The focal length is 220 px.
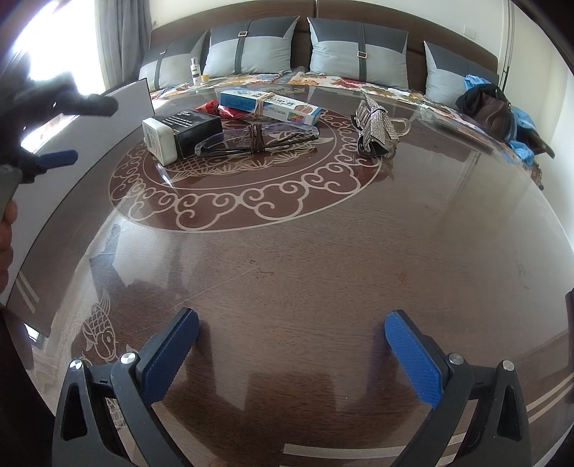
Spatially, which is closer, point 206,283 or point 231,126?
point 206,283

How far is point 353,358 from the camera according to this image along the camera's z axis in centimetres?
10.2

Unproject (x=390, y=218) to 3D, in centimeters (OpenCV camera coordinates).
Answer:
(8.0, -2.3, 16.3)

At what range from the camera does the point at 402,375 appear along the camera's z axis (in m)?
0.09

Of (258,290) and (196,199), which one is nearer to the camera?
(258,290)

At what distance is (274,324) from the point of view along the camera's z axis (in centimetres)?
11.4

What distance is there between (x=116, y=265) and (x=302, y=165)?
0.627ft

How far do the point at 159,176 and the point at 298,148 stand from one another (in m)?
0.16

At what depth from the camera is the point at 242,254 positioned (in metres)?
0.14

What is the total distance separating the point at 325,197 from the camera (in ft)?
0.58

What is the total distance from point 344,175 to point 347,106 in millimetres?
252

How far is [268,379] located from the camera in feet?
0.32

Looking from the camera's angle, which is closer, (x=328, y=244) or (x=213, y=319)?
(x=213, y=319)

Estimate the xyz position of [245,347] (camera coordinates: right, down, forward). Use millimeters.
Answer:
(-23, 53, 106)

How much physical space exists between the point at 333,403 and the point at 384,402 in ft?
0.09

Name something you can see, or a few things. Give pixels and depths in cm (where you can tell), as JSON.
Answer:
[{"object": "clear-framed glasses", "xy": [258, 138]}, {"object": "rhinestone hair clip", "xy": [375, 124], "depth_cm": 18.8}, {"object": "black box", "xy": [186, 129], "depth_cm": 19.7}, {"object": "carton", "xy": [268, 102], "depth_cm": 24.5}]

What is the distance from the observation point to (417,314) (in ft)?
0.38

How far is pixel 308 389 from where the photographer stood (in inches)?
3.65
